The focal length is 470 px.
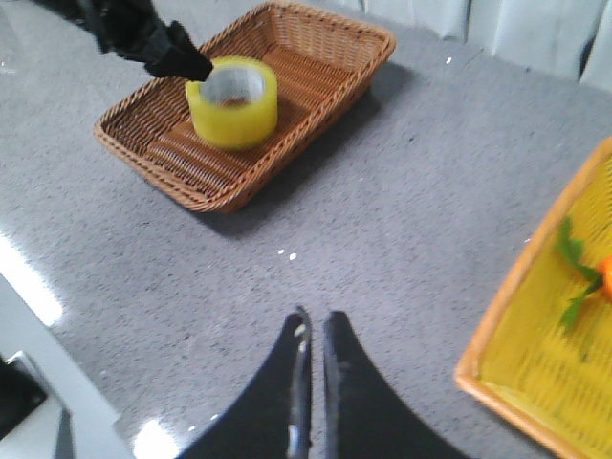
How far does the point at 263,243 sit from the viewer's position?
1.693 ft

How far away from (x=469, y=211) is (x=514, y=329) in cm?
16.1

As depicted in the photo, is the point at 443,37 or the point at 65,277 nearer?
the point at 65,277

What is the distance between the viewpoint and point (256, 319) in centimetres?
46.1

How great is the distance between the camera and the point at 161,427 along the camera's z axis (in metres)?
0.411

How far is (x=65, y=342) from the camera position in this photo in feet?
1.571

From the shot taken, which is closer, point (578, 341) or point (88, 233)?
point (578, 341)

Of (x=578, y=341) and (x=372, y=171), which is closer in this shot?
(x=578, y=341)

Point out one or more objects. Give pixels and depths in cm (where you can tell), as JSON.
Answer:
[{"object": "basket", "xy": [316, 67], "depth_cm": 67.1}, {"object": "tape", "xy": [233, 102]}]

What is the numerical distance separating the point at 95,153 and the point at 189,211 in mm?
200

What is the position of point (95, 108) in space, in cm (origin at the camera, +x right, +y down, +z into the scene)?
(-32.9, -17.0, 72.4)

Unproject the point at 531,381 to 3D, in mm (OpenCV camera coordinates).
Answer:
(176, 128, 375)

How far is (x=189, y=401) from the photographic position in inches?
16.61

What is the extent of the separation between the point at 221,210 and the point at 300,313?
15.8cm

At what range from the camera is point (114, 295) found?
1.657 ft

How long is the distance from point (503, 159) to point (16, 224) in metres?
0.598

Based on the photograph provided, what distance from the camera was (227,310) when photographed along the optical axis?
18.60 inches

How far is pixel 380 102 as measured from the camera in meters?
0.626
